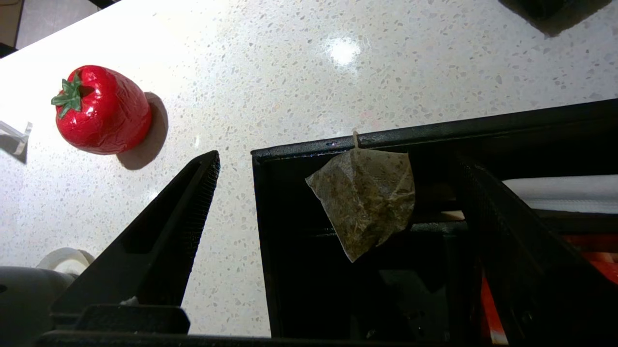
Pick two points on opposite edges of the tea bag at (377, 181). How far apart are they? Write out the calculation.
True size ~ 3.9 cm
Opposite edges: (326, 214), (409, 161)
Size in pixels = sqrt((409 - 326)**2 + (214 - 161)**2) = 98 px
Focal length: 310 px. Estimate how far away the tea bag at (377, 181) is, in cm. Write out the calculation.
Depth = focal length * true size / size in pixels = 310 * 3.9 / 98 = 12.3 cm
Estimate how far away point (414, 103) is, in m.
0.214
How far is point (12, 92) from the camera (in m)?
0.431
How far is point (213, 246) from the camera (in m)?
0.247
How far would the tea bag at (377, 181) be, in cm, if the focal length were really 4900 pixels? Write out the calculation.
Depth = focal length * true size / size in pixels = 4900 * 3.9 / 98 = 195.0 cm
